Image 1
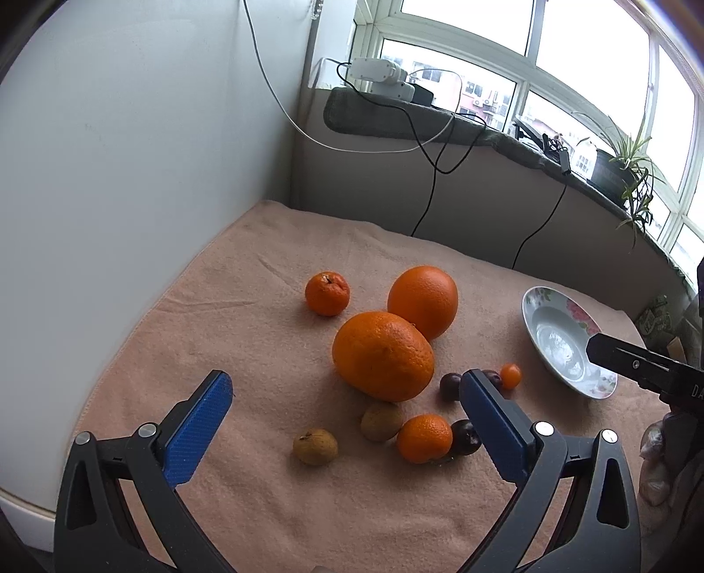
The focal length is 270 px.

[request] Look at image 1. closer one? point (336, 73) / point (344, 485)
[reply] point (344, 485)
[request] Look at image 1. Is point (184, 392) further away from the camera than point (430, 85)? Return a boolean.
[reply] false
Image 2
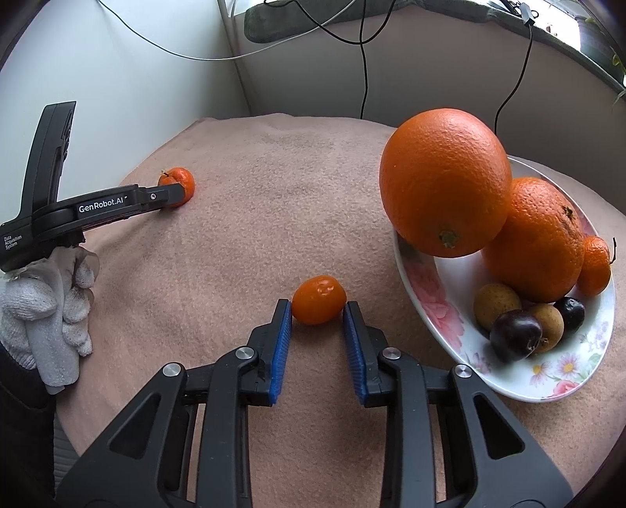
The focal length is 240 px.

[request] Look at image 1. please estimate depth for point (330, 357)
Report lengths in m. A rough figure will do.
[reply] 0.22
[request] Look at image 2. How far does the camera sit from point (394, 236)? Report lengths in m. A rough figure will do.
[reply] 0.12
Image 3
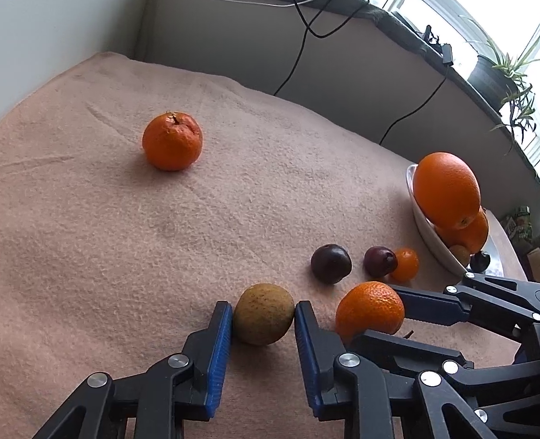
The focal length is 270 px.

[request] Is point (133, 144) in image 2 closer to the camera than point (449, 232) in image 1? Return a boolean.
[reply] true
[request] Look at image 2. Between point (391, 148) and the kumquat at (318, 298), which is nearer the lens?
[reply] point (391, 148)
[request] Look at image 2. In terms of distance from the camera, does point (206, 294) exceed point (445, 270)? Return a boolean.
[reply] true
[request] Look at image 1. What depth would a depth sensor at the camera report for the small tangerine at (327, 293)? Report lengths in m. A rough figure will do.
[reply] 0.24
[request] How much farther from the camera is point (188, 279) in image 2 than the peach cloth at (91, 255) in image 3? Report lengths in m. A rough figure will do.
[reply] 0.04
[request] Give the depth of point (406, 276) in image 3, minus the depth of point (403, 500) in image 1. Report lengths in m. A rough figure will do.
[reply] 0.05
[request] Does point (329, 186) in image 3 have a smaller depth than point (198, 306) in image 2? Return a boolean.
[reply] false
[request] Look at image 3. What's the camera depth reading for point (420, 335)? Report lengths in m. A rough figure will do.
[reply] 0.16
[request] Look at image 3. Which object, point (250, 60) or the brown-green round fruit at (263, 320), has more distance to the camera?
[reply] point (250, 60)
